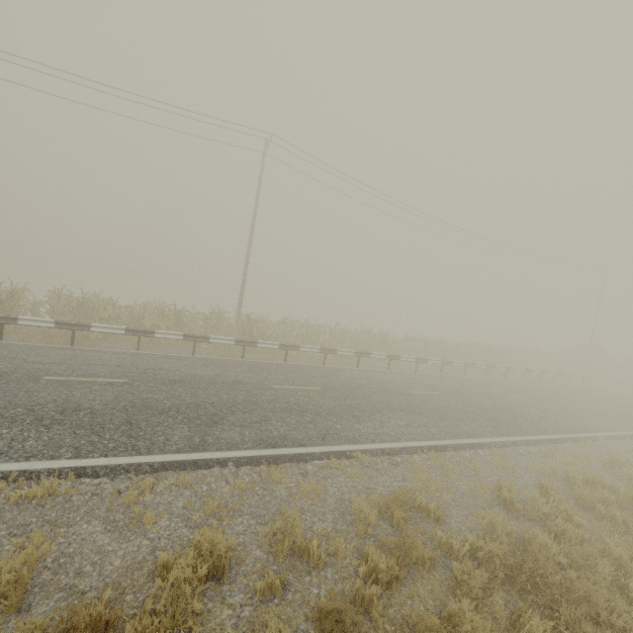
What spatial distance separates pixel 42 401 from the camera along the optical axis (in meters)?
6.59

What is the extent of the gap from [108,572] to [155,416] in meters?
3.56

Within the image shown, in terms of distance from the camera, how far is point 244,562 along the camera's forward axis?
405 cm

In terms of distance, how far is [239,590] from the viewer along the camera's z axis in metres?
3.67

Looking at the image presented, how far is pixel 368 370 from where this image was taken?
15.8 meters

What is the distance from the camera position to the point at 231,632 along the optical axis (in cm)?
323

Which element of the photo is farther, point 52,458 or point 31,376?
point 31,376

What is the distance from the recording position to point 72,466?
16.4ft

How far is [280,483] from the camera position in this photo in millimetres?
5793

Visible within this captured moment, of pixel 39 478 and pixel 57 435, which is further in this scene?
pixel 57 435

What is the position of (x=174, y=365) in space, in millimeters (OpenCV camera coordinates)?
(-4765, 1644, 10625)

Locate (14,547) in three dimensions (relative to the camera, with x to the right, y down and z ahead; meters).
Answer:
(-3.51, 2.68, 3.68)

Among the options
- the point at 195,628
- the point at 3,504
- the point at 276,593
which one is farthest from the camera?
the point at 3,504

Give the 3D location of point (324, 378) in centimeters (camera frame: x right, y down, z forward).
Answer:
(33, 244, 1247)

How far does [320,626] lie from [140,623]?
180 cm

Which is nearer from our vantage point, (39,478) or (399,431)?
(39,478)

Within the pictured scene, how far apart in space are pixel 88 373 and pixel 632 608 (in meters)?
11.4

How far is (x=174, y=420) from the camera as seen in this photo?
22.6ft

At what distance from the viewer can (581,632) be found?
11.9 feet

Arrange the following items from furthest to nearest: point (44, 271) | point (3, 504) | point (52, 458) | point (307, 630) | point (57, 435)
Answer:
point (44, 271), point (57, 435), point (52, 458), point (3, 504), point (307, 630)

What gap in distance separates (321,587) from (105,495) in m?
3.38

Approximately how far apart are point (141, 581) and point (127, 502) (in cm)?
131
